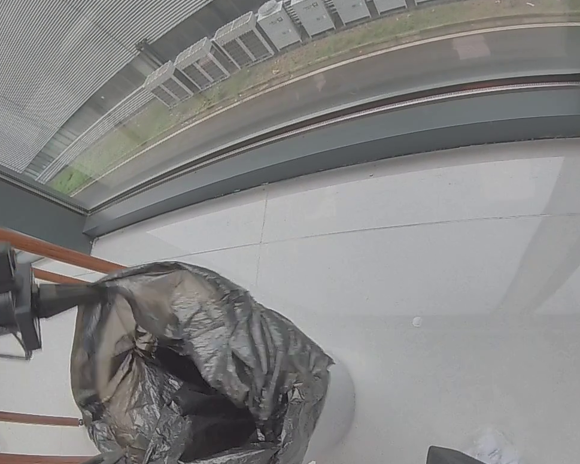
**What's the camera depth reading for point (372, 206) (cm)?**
54.2

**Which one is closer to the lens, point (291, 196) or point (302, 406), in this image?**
point (302, 406)

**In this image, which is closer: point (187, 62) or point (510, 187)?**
point (510, 187)

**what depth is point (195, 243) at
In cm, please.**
73.3

